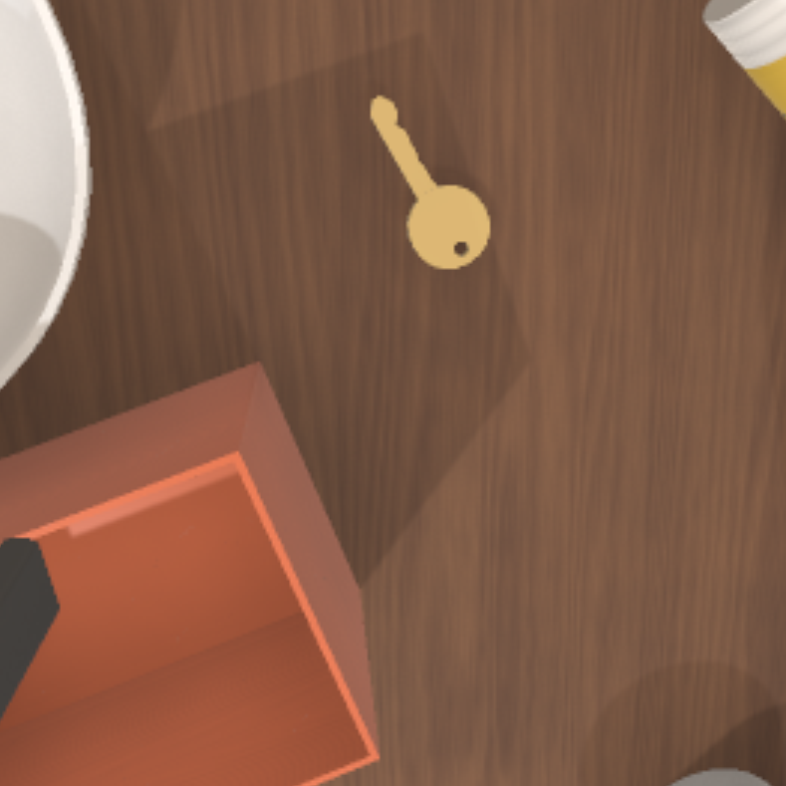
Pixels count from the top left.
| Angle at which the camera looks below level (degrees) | 73 deg |
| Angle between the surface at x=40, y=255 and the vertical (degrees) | 46 deg |
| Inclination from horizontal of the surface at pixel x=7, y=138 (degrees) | 29 deg |
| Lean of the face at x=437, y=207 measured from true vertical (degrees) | 89 deg |
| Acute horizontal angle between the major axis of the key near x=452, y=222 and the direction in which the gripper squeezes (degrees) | 51 deg |
